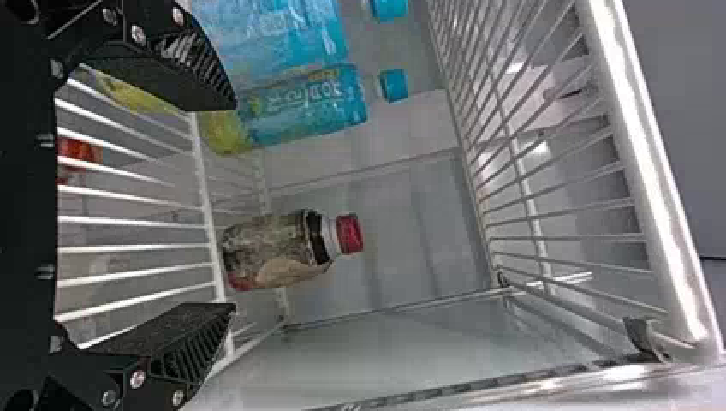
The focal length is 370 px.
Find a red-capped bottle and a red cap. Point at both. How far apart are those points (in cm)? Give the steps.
Red-capped bottle: at (281, 249), depth: about 33.2 cm
Red cap: at (346, 221), depth: about 34.0 cm
Gap across the image: about 6.2 cm
Depth gap = 34.0 - 33.2 = 0.8 cm
Distance = sqrt(gap across the image^2 + depth gap^2) = sqrt(6.2^2 + 0.8^2) = 6.3 cm
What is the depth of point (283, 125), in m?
0.361
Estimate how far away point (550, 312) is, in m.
0.317
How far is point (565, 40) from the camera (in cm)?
51.2
